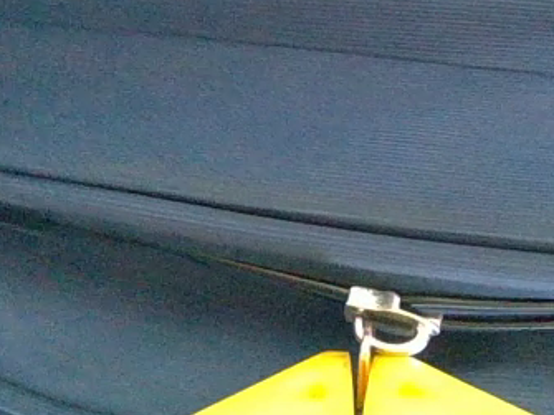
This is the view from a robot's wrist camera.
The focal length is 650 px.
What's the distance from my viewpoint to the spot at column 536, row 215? 102 mm.
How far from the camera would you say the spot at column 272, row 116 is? 114 mm.
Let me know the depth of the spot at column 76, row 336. 135 mm.
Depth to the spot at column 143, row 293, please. 132 mm.
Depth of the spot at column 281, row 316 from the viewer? 128 mm.
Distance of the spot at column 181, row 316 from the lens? 131 mm.
